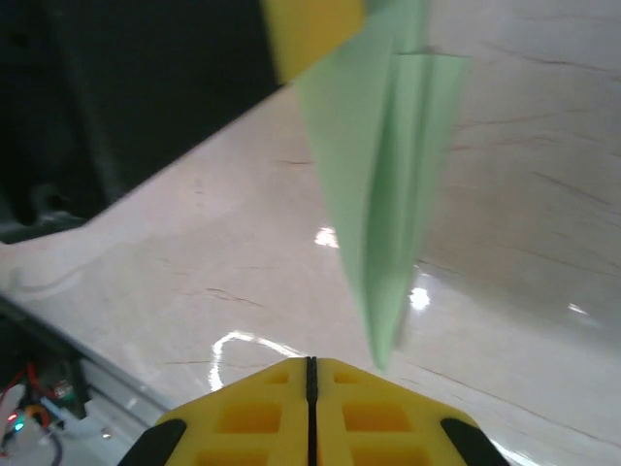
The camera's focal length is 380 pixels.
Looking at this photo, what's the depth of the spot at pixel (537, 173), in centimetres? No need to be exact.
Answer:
About 9 centimetres.
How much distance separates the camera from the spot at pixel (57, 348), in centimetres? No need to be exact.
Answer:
Depth: 30 centimetres.
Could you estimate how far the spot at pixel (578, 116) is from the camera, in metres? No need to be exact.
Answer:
The camera is 0.08 metres from the spot at pixel (578, 116).
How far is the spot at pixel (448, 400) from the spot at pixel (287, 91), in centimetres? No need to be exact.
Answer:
That's roughly 11 centimetres.
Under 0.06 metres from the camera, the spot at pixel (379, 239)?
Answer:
no
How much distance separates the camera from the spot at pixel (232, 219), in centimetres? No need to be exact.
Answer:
Looks like 15 centimetres.
